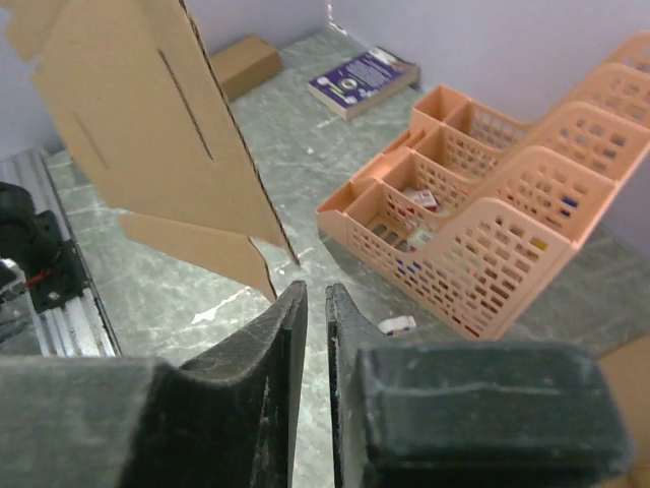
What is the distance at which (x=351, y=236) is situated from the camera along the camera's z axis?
598mm

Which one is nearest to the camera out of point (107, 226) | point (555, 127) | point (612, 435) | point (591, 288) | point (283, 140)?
point (612, 435)

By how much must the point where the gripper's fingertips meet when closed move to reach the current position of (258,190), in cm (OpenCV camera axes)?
(-2.8, -3.8, 1.7)

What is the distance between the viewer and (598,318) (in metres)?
0.555

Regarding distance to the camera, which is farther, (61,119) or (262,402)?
(61,119)

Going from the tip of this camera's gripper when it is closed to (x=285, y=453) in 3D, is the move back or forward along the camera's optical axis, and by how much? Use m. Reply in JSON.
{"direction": "back", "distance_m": 0.053}

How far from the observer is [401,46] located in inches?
33.19

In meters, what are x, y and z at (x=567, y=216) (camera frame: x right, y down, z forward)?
(0.238, -0.025, 0.402)

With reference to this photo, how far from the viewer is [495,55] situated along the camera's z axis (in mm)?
658

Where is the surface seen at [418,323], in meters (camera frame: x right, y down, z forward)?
(0.122, 0.117, 0.566)

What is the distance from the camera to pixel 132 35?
0.553 feet

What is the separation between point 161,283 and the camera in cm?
62.5

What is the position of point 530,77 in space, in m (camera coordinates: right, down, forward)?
(0.312, -0.257, 0.623)

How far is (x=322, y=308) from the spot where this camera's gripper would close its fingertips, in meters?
0.446

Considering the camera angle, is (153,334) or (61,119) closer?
(61,119)

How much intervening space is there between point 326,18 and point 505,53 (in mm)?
533

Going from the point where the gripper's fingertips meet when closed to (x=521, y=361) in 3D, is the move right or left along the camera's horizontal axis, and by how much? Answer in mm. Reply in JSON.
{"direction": "right", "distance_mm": 19}

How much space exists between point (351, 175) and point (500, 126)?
263 mm

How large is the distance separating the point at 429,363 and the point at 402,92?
87.5cm

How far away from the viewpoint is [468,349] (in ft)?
0.111

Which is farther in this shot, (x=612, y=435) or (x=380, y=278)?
(x=380, y=278)

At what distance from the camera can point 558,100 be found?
23.75 inches

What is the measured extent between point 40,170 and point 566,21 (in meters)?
0.936

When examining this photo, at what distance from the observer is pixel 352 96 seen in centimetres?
80.1

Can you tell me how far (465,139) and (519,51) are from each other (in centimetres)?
15.5

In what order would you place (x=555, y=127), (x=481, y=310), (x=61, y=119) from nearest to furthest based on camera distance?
(x=61, y=119), (x=555, y=127), (x=481, y=310)

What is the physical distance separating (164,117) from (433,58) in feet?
2.366
